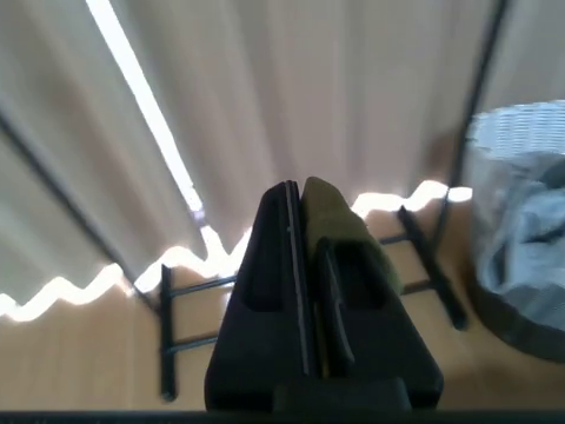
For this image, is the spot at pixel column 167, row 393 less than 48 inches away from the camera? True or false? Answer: True.
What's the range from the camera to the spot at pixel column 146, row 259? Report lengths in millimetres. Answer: About 1131 millimetres.
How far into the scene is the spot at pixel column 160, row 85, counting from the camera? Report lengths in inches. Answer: About 28 inches.
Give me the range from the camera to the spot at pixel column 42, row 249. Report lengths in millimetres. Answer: About 983 millimetres.
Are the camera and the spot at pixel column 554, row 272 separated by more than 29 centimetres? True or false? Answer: True.
